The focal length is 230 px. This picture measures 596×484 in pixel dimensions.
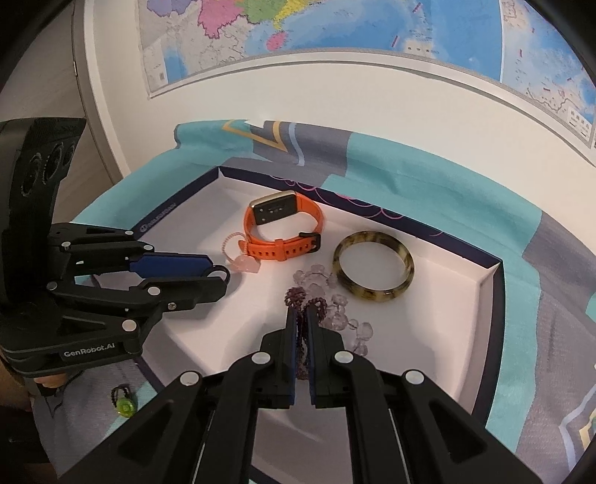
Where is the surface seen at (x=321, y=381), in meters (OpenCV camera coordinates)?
(0.008, 0.043, 0.070)

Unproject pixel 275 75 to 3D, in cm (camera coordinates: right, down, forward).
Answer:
(-3.4, -26.1, 24.9)

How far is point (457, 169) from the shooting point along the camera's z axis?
0.192 m

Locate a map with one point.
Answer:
[335, 26]

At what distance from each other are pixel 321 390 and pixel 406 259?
5.04 inches

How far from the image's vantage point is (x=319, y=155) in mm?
283

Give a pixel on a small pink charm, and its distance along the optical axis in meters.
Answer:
[244,262], 0.166 meters

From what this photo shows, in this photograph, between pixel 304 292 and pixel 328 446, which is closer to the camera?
pixel 328 446

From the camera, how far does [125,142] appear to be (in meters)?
0.784

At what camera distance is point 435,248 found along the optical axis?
154 millimetres

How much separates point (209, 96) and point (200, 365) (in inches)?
17.81

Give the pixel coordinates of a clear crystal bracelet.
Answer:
[337, 309]

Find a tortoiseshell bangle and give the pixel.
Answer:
(373, 265)

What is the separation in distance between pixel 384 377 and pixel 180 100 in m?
0.606

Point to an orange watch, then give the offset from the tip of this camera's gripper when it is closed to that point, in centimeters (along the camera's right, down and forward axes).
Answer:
(282, 231), offset (-1.5, -5.9, 6.7)

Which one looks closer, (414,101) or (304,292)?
(304,292)

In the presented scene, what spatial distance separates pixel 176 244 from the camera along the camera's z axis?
0.632 feet

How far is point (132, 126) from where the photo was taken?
2.063ft

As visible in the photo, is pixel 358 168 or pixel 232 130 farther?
pixel 232 130

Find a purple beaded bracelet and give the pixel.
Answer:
(298,298)

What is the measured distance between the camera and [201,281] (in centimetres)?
12.9

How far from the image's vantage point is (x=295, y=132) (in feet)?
0.919

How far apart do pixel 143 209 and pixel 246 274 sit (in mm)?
208
